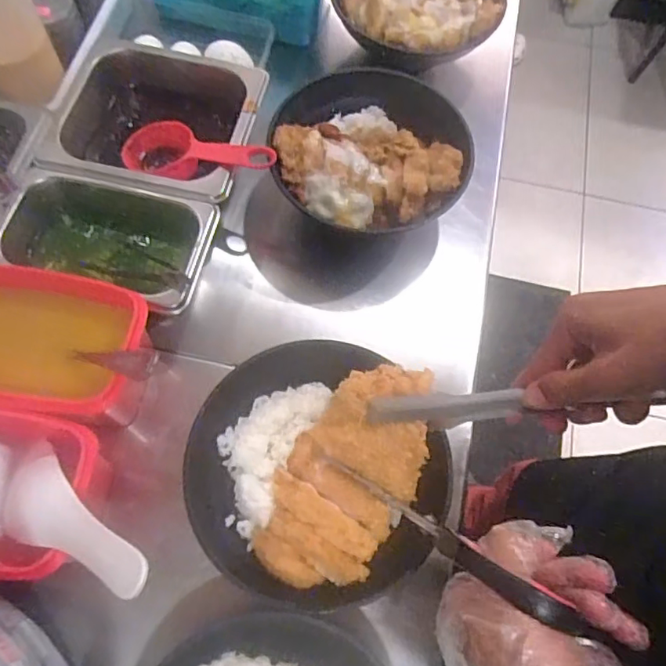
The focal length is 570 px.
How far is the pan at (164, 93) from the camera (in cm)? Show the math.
Edge pixels: (66, 99), (250, 137)
Real span across the line of sight ≈ 17.9 cm
Apparent span = sqrt((250 - 66)^2 + (137 - 99)^2) = 188 px
Depth = focal length * real span / apparent span = 570 * 17.9 / 188 = 54.3 cm
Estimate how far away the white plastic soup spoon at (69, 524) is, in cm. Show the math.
Edge pixels: (0, 443), (132, 599)
Real span across the line of sight ≈ 12.4 cm
Apparent span = sqrt((132 - 0)^2 + (599 - 443)^2) = 204 px
Depth = focal length * real span / apparent span = 570 * 12.4 / 204 = 34.6 cm
